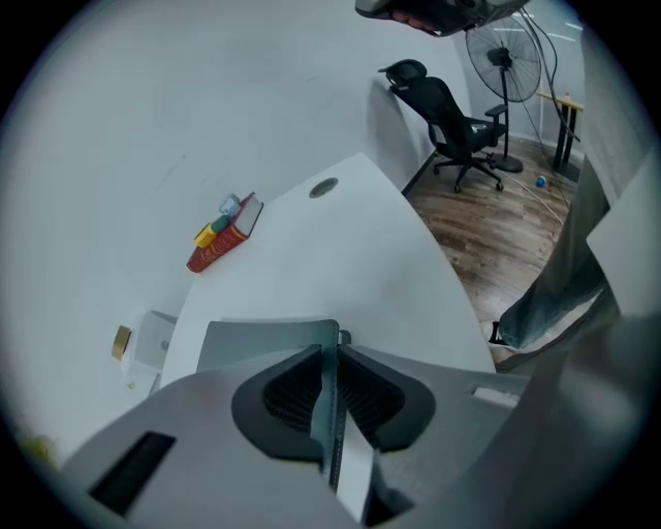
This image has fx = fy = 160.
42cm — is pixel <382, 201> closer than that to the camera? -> Yes
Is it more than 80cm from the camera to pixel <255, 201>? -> No
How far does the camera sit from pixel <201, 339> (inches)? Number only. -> 8.8
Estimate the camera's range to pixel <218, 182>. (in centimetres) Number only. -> 49.0
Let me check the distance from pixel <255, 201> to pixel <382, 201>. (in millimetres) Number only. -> 387
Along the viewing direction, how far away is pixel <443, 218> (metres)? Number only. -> 0.954
